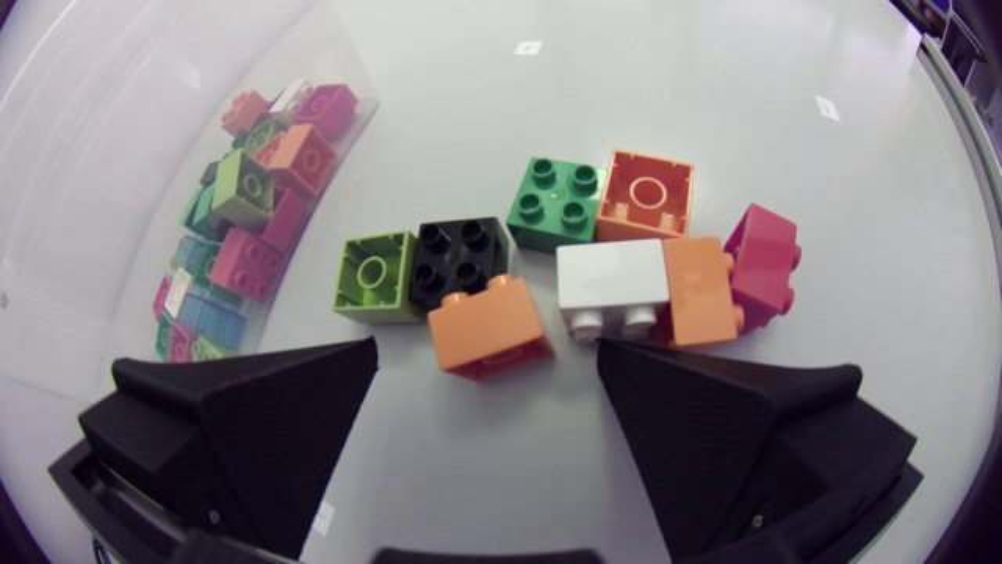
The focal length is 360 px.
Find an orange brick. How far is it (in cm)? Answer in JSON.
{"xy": [487, 320], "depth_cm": 10.1}
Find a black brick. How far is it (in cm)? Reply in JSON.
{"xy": [457, 259], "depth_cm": 12.8}
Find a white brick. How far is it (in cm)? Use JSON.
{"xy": [614, 285], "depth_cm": 9.4}
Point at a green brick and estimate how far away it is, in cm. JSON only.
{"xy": [556, 195], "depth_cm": 12.5}
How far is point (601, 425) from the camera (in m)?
0.106
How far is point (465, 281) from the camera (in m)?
0.124
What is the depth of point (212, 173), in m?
0.120
